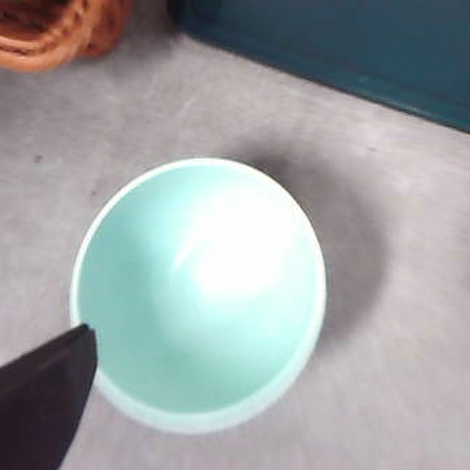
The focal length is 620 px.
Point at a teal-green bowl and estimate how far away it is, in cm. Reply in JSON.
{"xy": [197, 281], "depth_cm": 33.5}
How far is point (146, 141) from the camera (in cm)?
35.9
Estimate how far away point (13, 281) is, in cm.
36.0
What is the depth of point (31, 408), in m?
0.10
